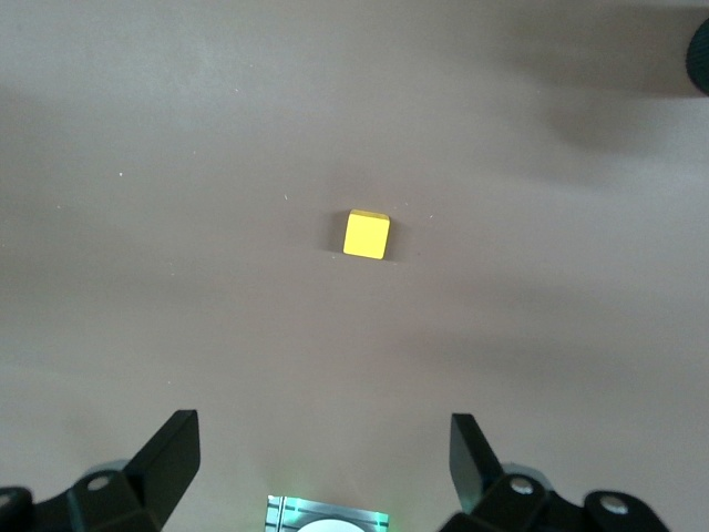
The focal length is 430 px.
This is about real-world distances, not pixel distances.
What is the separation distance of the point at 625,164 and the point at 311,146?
1.283 feet

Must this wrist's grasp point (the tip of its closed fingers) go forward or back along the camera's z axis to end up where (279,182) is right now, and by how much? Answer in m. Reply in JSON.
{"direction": "forward", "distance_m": 0.387}

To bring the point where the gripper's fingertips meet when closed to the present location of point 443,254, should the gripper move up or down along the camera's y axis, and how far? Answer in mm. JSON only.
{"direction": "up", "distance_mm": 77}

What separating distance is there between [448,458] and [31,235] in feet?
2.224

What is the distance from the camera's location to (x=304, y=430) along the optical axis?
2.127 ft

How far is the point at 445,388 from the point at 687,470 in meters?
0.390

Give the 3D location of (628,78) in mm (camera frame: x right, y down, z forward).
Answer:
(321, -224, 502)

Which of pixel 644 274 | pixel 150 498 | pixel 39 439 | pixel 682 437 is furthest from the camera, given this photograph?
pixel 39 439

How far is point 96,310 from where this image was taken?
60.9cm

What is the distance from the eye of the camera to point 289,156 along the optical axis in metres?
0.542

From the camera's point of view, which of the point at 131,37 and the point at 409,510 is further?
the point at 409,510

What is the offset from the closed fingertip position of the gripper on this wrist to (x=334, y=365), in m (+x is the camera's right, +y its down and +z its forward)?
(-0.023, 0.080, 0.453)

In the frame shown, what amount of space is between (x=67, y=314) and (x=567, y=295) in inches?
27.72

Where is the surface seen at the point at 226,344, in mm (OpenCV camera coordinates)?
(-188, 110, 615)

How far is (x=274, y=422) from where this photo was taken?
0.647 m

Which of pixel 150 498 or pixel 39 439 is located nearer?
pixel 150 498

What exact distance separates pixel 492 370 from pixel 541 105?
356 millimetres

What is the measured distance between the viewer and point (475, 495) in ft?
0.385

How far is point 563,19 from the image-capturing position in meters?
0.488

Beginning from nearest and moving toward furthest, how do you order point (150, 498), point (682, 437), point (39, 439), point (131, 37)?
point (150, 498) < point (131, 37) < point (682, 437) < point (39, 439)

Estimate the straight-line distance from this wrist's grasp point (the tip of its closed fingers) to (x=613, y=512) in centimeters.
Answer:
9.8

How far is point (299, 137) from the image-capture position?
535 millimetres

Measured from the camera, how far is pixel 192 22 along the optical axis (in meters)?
0.504

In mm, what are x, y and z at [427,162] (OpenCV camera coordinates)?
(87, -132, 538)

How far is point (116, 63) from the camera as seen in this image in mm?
519

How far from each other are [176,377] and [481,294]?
0.457 m
